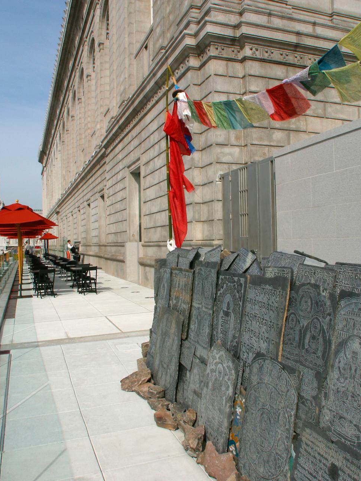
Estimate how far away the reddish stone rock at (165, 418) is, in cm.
418.4
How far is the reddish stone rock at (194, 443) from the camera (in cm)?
361.7
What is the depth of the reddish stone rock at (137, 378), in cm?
520.3
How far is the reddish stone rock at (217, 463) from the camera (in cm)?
324.6
